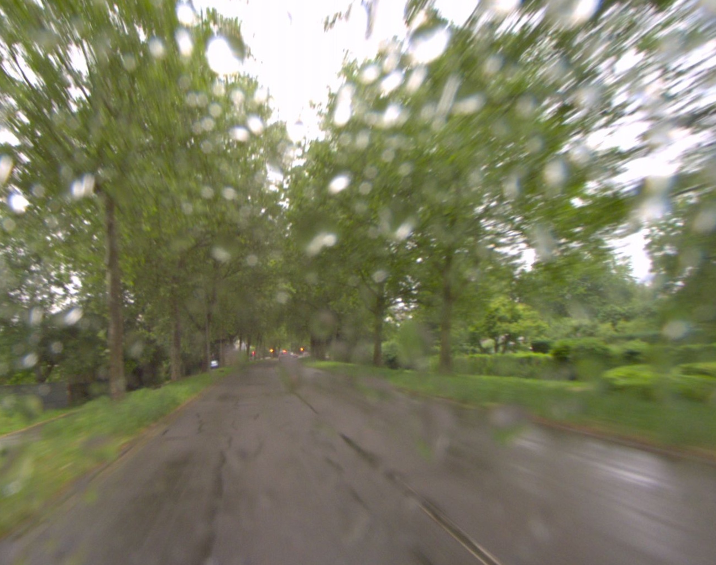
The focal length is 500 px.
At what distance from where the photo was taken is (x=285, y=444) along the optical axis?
8496mm

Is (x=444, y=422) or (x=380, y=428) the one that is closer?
(x=380, y=428)

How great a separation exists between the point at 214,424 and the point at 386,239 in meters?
18.5

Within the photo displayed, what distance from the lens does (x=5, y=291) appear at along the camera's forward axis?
25.4 m

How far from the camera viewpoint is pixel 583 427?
930 cm

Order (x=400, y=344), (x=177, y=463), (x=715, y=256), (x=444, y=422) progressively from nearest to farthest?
(x=177, y=463)
(x=444, y=422)
(x=715, y=256)
(x=400, y=344)

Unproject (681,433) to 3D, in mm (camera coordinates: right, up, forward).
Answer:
(4096, -2057, 7492)

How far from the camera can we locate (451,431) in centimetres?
982

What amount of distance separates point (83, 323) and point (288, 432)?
80.8 feet

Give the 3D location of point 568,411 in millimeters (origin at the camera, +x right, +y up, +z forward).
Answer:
(3746, -2455, 10168)

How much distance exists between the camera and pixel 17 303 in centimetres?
2627

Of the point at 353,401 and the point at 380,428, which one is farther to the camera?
the point at 353,401

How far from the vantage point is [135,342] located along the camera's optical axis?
113 ft

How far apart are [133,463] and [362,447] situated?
147 inches

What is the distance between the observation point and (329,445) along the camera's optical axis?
8414 mm

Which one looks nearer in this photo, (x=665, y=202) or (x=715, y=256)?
(x=665, y=202)

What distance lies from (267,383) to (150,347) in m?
15.3

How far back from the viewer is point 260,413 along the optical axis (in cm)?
1261

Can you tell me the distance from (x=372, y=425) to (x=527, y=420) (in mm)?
2981

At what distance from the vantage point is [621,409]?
31.1ft

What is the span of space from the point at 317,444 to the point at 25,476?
4.66 m

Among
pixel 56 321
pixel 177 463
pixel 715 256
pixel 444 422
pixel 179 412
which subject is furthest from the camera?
pixel 56 321

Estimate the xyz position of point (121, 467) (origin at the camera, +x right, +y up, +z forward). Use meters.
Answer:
(-3.56, -2.77, 6.76)
